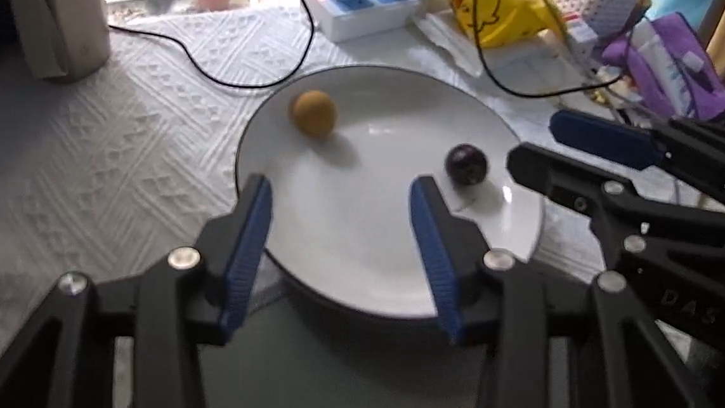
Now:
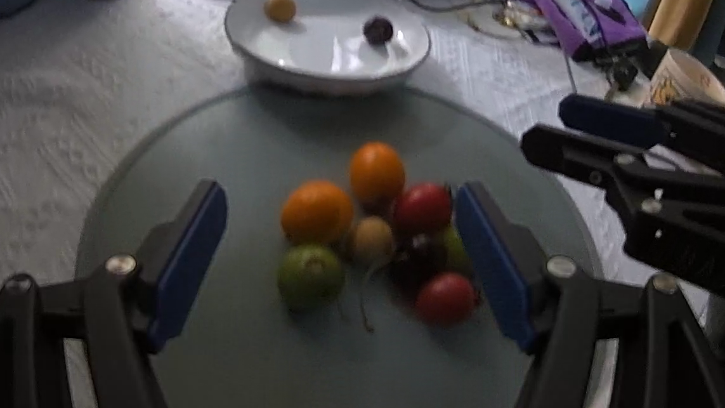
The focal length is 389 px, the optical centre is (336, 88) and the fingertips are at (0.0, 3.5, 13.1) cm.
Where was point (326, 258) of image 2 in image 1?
out of view
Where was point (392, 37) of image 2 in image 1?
[486, 178]
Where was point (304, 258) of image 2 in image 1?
out of view
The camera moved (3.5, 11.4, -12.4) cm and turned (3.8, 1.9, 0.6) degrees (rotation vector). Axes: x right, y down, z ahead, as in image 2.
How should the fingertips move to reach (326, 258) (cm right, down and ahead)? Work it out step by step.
In image 1: out of view, so can't triangulate
Depth ~ 16.3 cm
Right of the camera ~ -0.4 cm
Down from the camera ~ 7.6 cm
From the fingertips = (right, down, depth) - fingertips = (-0.4, 7.6, 16.3) - (0.0, 3.5, 13.1) = (-0.4, 4.1, 3.2) cm
Between the fingers? no
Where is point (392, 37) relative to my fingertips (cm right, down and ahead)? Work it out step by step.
In image 1: (486, 178)
Lens distortion: small
Without the rotation = (486, 178) rotated by (-3.8, -1.9, -0.6) degrees = (475, 203)
Parallax in y = 203 - 37 = 166 px
Pixels from centre = 203 - 88 = 115 px
Depth = (focal length * move down - pixels from centre * move ahead) / parallax = (389 * 11.4 - 115 * (-12.4)) / 166 = (4434.6 - (-1426)) / 166 = 5860.6 / 166 = 35.3 cm
Right of the camera = (x - centre x) * depth / focal length = (392 - 336) * 35.3 / 389 = 5.1 cm
Down from the camera = (y - centre y) * depth / focal length = (37 - 88) * 35.3 / 389 = -4.6 cm
From the fingertips = (right, down, depth) - fingertips = (5.1, -4.6, 35.3) - (0.0, 3.5, 13.1) = (5.1, -8.1, 22.2) cm
Between the fingers? no
